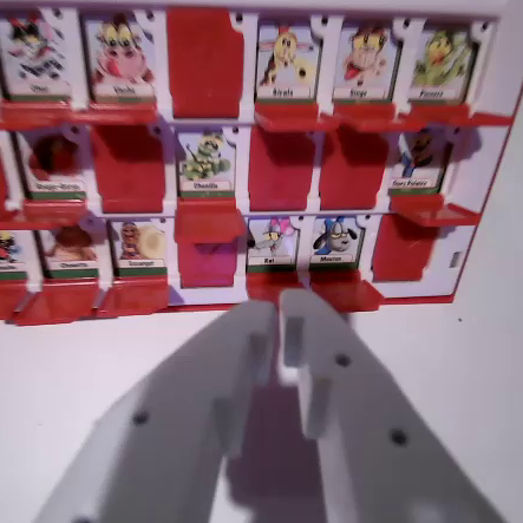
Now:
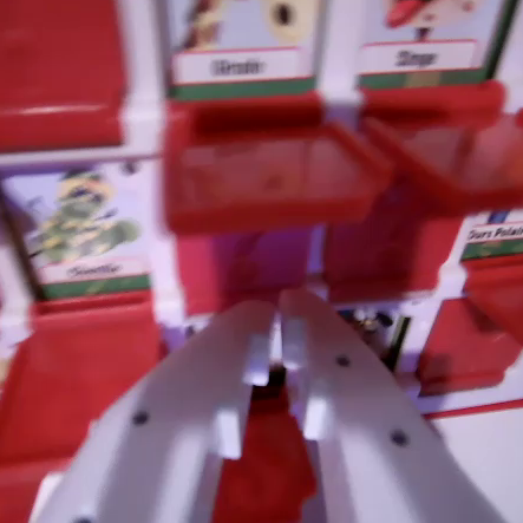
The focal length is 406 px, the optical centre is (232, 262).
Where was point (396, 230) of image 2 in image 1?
[352, 172]
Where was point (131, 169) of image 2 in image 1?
[237, 130]
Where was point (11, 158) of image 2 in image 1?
[191, 121]
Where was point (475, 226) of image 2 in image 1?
[395, 177]
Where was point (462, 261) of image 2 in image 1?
[388, 194]
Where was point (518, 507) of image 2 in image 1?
[438, 369]
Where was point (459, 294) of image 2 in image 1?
[388, 210]
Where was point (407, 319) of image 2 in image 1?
[363, 230]
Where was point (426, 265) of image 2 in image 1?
[368, 193]
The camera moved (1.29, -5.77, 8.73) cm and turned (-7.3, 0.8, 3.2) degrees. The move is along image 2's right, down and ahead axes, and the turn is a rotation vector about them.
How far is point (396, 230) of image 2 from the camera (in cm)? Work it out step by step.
Same point in image 1: (352, 172)
Lens distortion: small
Corrected for the turn = (352, 172) rotated by (7.3, -0.8, -3.2) degrees = (343, 110)
Shift in y = 110 − 230 = -120 px
Pixels from centre = 110 − 262 = -152 px
Depth = (focal length × move down − pixels from centre × move ahead) ÷ shift = (406 × (-5.77) − (-152) × 8.73) ÷ (-120) = (-2342.62 − (-1326.96)) ÷ (-120) = -1015.66 ÷ (-120) = 8.5 cm
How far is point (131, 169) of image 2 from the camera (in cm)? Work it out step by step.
Same point in image 1: (237, 130)
Lens distortion: small
Corrected for the turn = (237, 130) rotated by (7.3, -0.8, -3.2) degrees = (222, 70)
Shift in y = 70 − 169 = -99 px
Pixels from centre = 70 − 262 = -192 px
Depth = (focal length × move down − pixels from centre × move ahead) ÷ shift = (406 × (-5.77) − (-192) × 8.73) ÷ (-99) = (-2342.62 − (-1676.16)) ÷ (-99) = -666.46 ÷ (-99) = 6.7 cm
